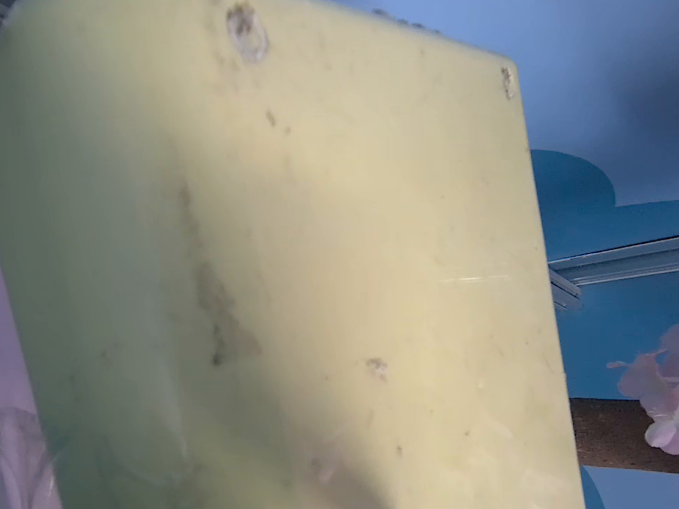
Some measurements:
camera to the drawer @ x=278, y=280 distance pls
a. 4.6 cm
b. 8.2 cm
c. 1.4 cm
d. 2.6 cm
b.
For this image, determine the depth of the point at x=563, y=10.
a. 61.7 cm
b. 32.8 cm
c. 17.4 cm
b.
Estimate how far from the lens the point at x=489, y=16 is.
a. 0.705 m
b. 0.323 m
b.
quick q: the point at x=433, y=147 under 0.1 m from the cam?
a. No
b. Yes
a.
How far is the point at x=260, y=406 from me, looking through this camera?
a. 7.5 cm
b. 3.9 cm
a.
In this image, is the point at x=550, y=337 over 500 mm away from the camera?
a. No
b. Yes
a.
